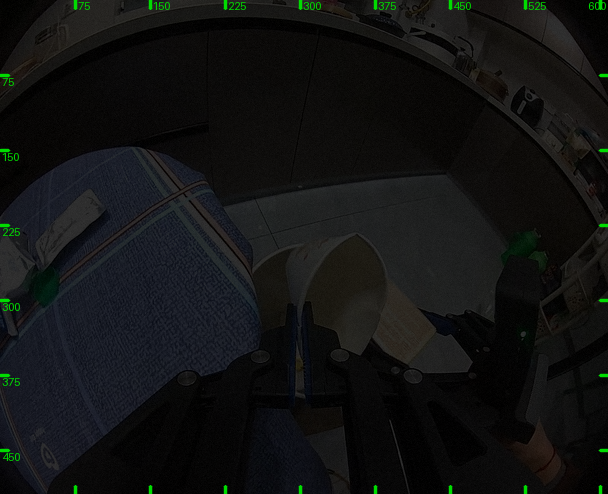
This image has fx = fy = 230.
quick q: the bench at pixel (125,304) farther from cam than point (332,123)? nope
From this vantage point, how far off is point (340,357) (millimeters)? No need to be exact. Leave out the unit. 77
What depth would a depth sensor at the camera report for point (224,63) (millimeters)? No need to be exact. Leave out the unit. 469
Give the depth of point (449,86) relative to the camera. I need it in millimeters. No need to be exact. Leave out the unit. 782
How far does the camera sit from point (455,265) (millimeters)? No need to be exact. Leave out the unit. 1016
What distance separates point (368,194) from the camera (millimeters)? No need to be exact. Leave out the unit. 1169
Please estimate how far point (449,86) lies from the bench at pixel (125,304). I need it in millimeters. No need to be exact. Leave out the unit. 1448
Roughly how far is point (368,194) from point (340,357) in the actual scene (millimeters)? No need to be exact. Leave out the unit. 1202
